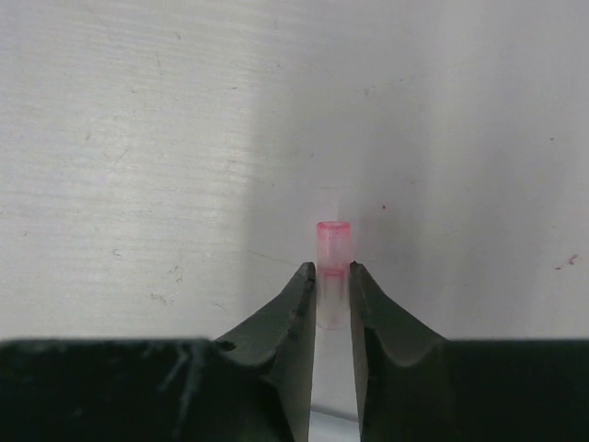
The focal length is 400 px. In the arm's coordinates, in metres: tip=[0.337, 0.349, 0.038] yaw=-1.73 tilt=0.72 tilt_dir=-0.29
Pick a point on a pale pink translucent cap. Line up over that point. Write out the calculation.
Pale pink translucent cap: pixel (335, 248)
Where the gripper would land: (330, 261)
Offset right in the picture ≈ 0.002 m
Offset up in the picture ≈ 0.005 m
Picture right, in the arm's axes = (cos(yaw), sin(yaw)) = (cos(-1.73), sin(-1.73)) = (-0.159, -0.987)
Picture up, in the arm's axes = (-sin(yaw), cos(yaw)) = (0.987, -0.159)
Move = offset right * picture right + offset up * picture up = 0.002 * (-0.159, -0.987) + 0.005 * (0.987, -0.159) = (0.005, -0.003) m
Target = tip + move = (0.337, 0.349) + (0.005, -0.003) = (0.342, 0.346) m
Length of the move = sqrt(0.005^2 + (-0.003)^2) = 0.006 m
Lined up before the move (within 0.02 m)? 0.006 < 0.02, so yes
